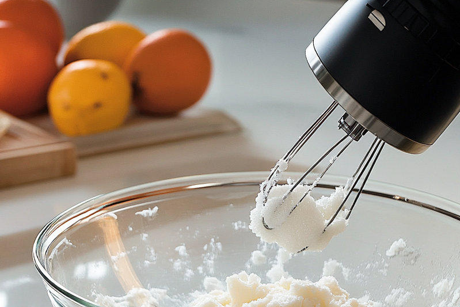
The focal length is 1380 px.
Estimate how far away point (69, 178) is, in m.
1.10
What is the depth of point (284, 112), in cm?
130.6
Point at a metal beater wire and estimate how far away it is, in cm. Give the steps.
Location: (297, 148)
Opposite edges: (262, 191), (338, 103)
Size in pixels = sqrt((338 - 262)**2 + (191 - 103)**2) = 116 px
True size ~ 5.7 cm
Depth = focal length * true size / size in pixels = 1380 * 5.7 / 116 = 67.8 cm
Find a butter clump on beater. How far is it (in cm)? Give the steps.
Location: (297, 218)
Opposite edges: (250, 217), (346, 218)
Size in pixels = sqrt((346 - 250)**2 + (218 - 217)**2) = 96 px
True size ~ 4.9 cm
Depth = focal length * true size / size in pixels = 1380 * 4.9 / 96 = 70.4 cm
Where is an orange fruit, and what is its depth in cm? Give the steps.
Location: (168, 71)
Opposite edges: (137, 107), (196, 38)
Size in pixels = sqrt((196 - 137)**2 + (107 - 38)**2) = 91 px
True size ~ 8.1 cm
Depth = focal length * true size / size in pixels = 1380 * 8.1 / 91 = 122.8 cm
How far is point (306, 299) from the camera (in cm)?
69.0
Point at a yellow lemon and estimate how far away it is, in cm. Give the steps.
Location: (89, 98)
Opposite edges: (50, 114), (128, 80)
Size in pixels = sqrt((128 - 50)**2 + (114 - 80)**2) = 85 px
True size ~ 7.2 cm
Depth = focal length * true size / size in pixels = 1380 * 7.2 / 85 = 116.9 cm
